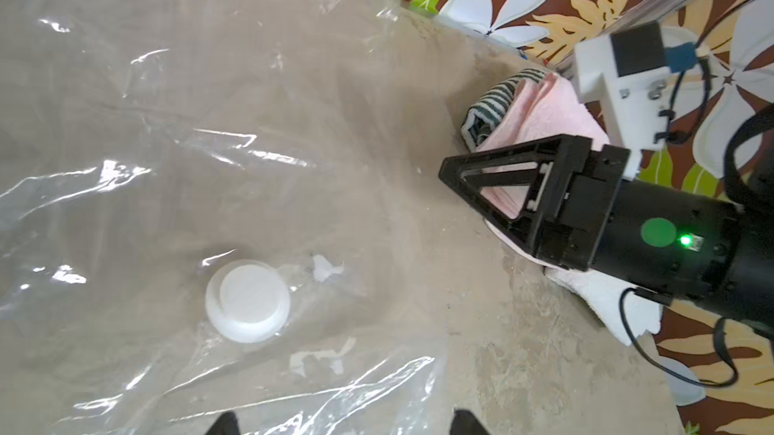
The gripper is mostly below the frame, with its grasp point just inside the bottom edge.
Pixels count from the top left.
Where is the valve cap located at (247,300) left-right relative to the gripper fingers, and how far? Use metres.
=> Best guess: 0.067 metres left.
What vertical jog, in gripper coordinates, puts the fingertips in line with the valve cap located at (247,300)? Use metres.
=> Shift 0.065 metres down.
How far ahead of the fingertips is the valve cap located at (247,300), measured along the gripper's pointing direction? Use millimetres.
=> About 132 millimetres along the axis.
